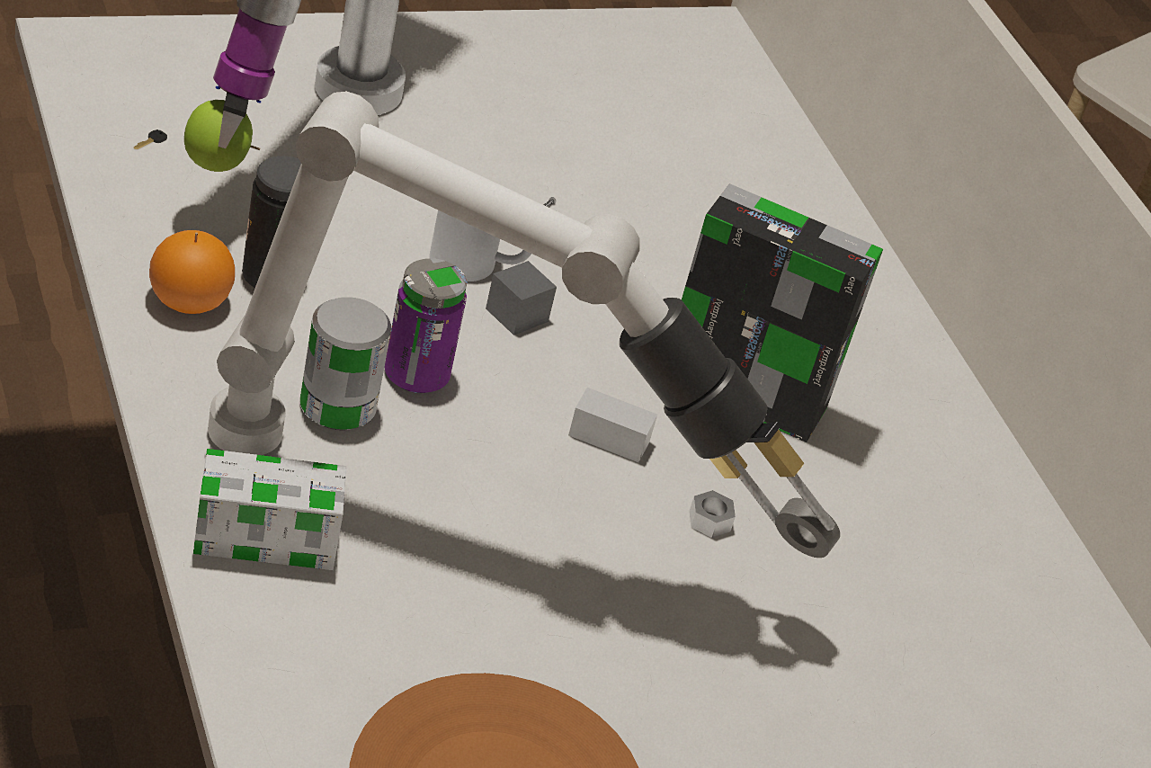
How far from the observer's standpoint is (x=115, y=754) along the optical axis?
2.772 meters

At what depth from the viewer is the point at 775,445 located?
6.432 feet

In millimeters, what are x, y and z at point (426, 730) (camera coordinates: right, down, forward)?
(-124, 290, 1920)

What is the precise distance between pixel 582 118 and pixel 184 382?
674 millimetres

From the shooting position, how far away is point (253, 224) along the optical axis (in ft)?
7.444

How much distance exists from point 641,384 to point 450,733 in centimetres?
52.1

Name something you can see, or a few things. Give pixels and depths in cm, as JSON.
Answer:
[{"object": "nut", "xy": [715, 507], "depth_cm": 219.4}, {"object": "block", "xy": [612, 424], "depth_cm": 221.6}]

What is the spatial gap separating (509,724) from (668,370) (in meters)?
0.329

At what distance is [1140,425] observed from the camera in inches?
85.25

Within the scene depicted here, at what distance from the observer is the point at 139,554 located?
9.918ft

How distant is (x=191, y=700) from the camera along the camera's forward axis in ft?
6.345

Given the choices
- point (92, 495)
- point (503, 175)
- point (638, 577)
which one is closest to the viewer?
point (638, 577)

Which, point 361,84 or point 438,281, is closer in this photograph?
point 438,281

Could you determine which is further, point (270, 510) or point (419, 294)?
point (419, 294)

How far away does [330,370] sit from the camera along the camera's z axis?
2.135 m

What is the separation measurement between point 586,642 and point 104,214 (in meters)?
0.713

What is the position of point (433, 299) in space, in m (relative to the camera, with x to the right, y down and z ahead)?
(-0.133, -0.079, 2.166)

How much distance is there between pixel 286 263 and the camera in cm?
199.2
